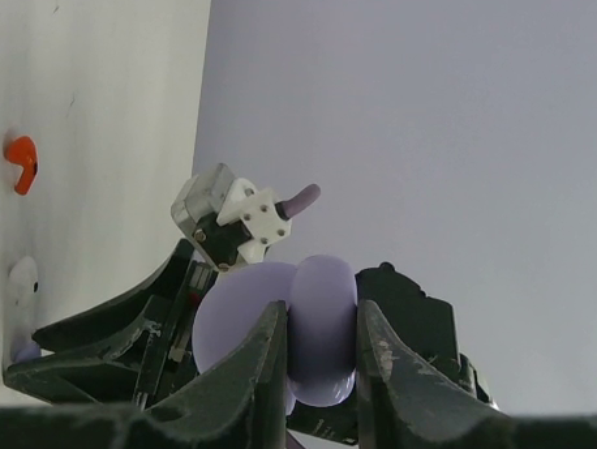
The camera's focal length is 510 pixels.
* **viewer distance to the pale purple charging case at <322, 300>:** 13.8 cm
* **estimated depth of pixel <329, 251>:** 78.4 cm
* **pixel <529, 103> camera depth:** 72.5 cm
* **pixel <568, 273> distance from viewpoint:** 77.1 cm
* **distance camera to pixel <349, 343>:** 13.6 cm
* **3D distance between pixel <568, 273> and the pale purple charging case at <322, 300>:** 76.1 cm
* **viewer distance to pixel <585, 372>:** 80.1 cm
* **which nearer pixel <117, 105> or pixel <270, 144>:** Pixel <117, 105>
